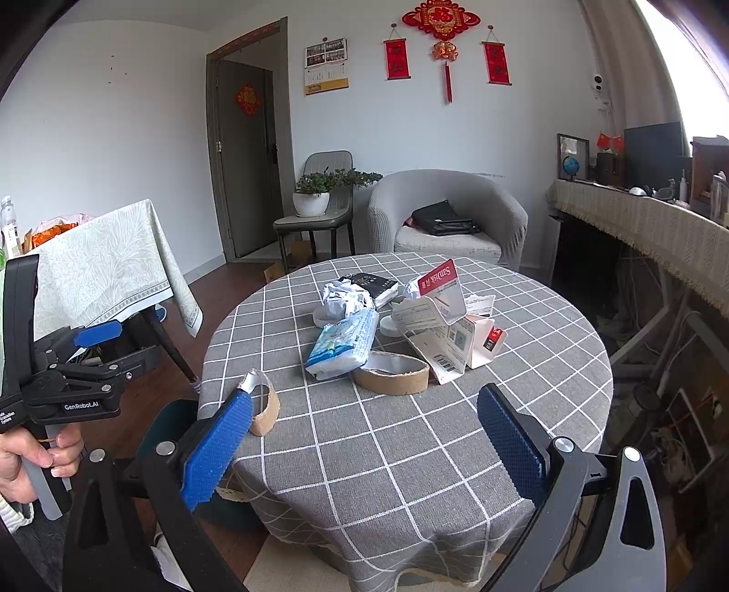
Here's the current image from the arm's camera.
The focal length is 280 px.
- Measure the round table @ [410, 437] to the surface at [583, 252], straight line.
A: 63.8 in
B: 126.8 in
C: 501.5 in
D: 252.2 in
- A: 63.8 in
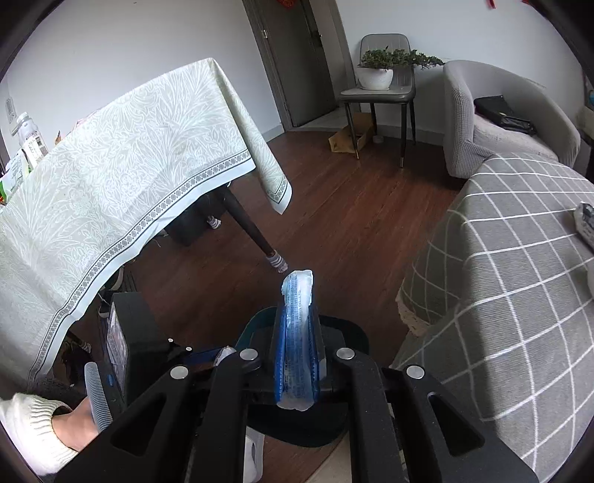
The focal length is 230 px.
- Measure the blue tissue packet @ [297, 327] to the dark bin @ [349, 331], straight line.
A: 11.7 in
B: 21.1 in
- A: 11.7 in
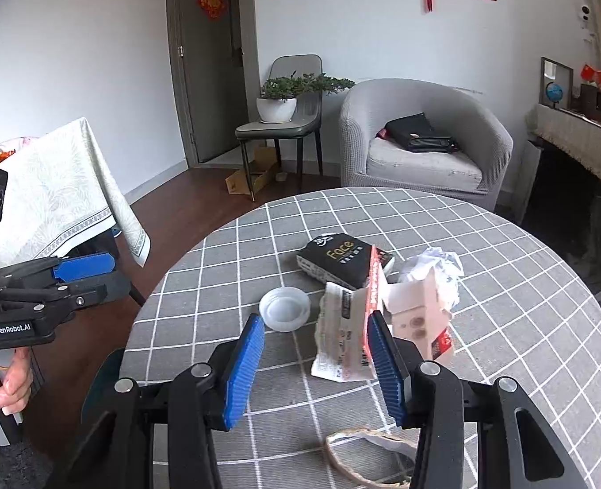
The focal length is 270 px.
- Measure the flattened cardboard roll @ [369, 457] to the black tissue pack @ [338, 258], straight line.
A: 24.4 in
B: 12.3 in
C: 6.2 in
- C: 6.2 in
